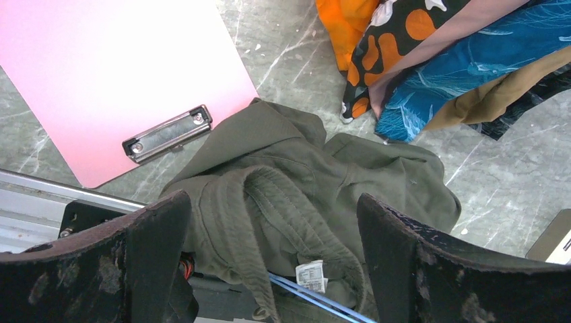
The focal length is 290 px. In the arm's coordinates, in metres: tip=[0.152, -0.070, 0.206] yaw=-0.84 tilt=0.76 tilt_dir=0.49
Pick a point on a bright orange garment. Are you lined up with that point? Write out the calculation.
Bright orange garment: pixel (345, 15)
Where the gripper would land if it went straight down: (250, 164)
Gap right in the image ≈ 0.096 m
Gap up in the image ≈ 0.141 m
Image right, in the arm's axes = (cos(yaw), sin(yaw)) = (cos(-0.84), sin(-0.84)) = (0.667, -0.745)
Image up, in the arm's axes = (-sin(yaw), cos(yaw)) = (0.745, 0.667)
Move = gap right · image right + gap up · image up = 0.096 · (0.667, -0.745) + 0.141 · (0.745, 0.667) = (0.169, 0.023) m
Target = tip + move = (0.152, -0.070) + (0.169, 0.023) = (0.321, -0.047) m
Length of the move = √(0.169² + 0.023²) = 0.171 m
Lined up (within 0.02 m)? 0.171 ≥ 0.02, so no
